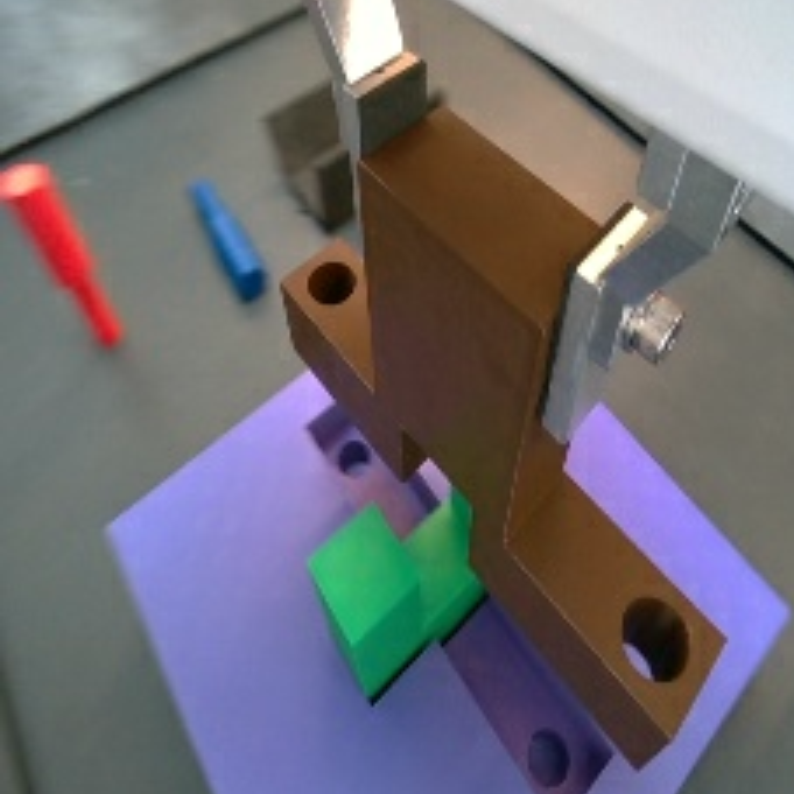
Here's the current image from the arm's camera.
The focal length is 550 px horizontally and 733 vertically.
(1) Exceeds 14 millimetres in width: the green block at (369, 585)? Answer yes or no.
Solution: Yes.
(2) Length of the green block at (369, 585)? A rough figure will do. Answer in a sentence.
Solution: End to end, the green block at (369, 585) spans about 57 millimetres.
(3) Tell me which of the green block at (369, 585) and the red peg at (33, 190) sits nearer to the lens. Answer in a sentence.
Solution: Looking at the green block at (369, 585) and the red peg at (33, 190), what sits nearer the lens is the green block.
